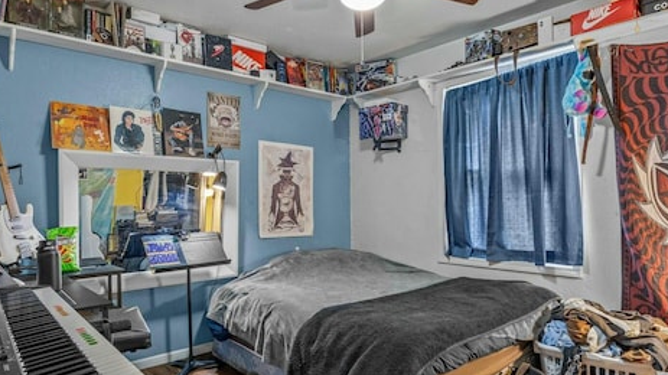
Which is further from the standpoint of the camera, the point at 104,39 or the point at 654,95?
the point at 104,39

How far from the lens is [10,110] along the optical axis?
9.50 feet

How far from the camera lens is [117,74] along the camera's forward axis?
3.30 metres

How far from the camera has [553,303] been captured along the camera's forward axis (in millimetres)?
2775

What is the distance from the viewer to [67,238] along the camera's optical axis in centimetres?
276

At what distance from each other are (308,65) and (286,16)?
972 millimetres

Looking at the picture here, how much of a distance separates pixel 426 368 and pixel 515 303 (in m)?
0.99

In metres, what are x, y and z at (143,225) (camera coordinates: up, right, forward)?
(-0.29, -1.40, 3.47)

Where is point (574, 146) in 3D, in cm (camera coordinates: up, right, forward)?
(28, 163, 300)

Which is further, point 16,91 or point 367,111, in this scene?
point 367,111

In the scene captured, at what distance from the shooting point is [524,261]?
10.7 ft

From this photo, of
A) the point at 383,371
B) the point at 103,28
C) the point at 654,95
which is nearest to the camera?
the point at 383,371

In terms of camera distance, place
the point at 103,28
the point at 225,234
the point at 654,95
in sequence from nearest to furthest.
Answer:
the point at 654,95 < the point at 103,28 < the point at 225,234

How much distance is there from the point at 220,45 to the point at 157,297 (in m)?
2.00

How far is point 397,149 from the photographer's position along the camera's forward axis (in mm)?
4223

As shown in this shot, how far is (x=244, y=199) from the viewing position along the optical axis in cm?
390

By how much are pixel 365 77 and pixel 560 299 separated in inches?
102

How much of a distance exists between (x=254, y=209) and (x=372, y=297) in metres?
1.53

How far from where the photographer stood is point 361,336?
86.1 inches

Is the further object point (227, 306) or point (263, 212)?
point (263, 212)

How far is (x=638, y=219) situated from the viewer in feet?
8.81

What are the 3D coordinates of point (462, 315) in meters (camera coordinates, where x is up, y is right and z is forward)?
(-0.68, 0.69, 2.38)

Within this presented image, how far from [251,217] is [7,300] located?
2.75 m
